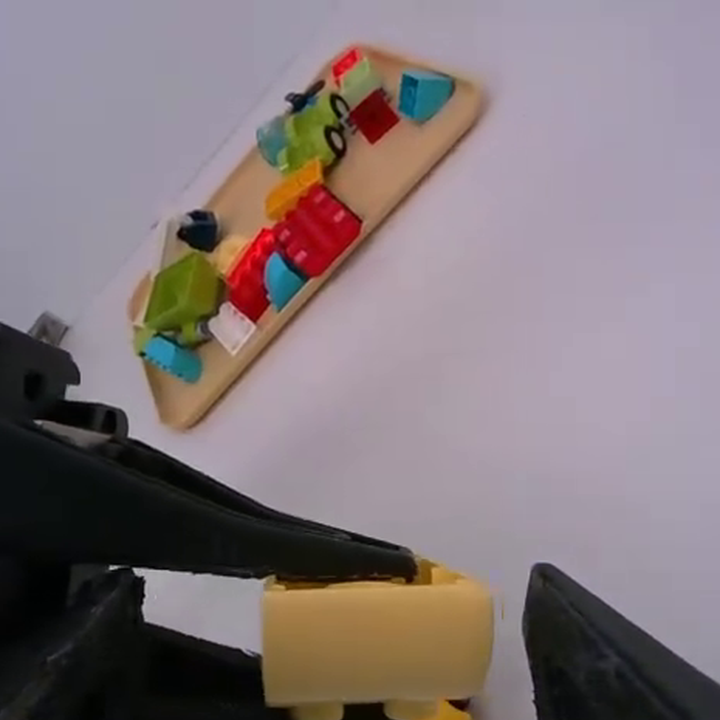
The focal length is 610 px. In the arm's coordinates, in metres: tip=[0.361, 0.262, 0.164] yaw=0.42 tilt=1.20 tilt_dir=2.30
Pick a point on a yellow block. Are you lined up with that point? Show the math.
Yellow block: at (375, 641)
Going straight down, the gripper lands at: (334, 601)
Error right in the image ≈ 0.007 m
Error up in the image ≈ -0.006 m
Image right, in the arm's axes = (cos(yaw), sin(yaw)) = (cos(0.42), sin(0.42)) = (0.913, 0.408)
Image up, in the arm's axes = (-sin(yaw), cos(yaw)) = (-0.408, 0.913)
Move = error right × image right + error up × image up = 0.007 × (0.913, 0.408) + (-0.006) × (-0.408, 0.913) = (0.009, -0.003) m
Target = tip + move = (0.361, 0.262) + (0.009, -0.003) = (0.370, 0.259) m
Distance to move = √(0.009² + (-0.003)²) = 0.009 m
Lined up (within 0.02 m)? 0.009 < 0.02, so yes
